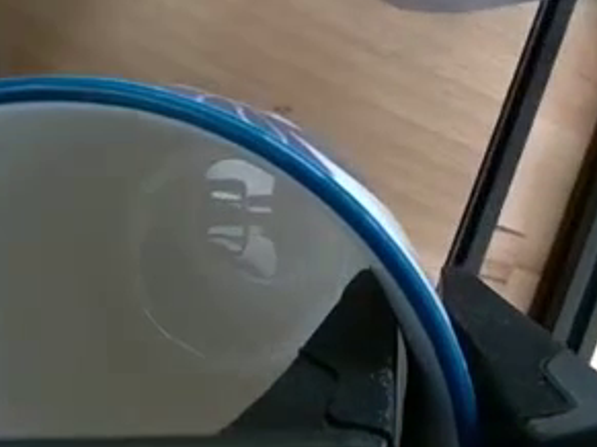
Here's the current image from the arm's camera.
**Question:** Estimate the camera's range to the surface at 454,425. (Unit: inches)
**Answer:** 3.0

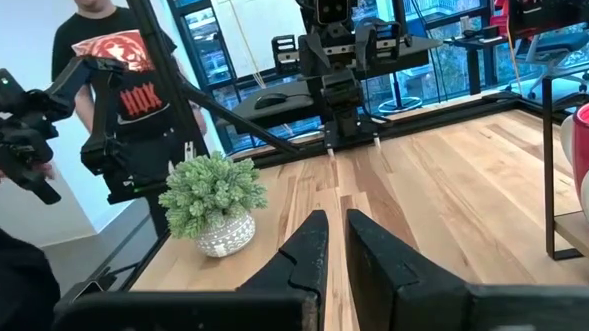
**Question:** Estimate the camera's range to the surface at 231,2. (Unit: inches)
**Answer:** 122.6

